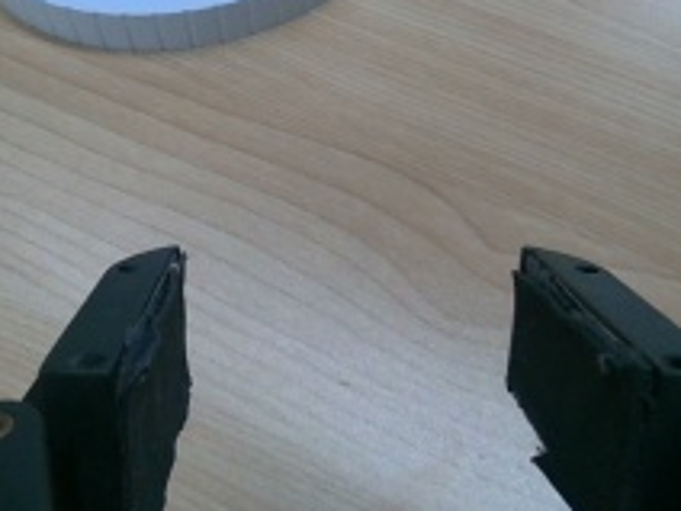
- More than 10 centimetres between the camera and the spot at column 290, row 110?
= Yes.
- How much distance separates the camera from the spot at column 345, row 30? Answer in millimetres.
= 238
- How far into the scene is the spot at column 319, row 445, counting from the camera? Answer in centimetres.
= 16.9
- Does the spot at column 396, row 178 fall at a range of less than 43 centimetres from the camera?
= Yes.
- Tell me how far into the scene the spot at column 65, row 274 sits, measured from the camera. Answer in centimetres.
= 19.0
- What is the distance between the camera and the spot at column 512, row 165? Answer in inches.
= 8.3
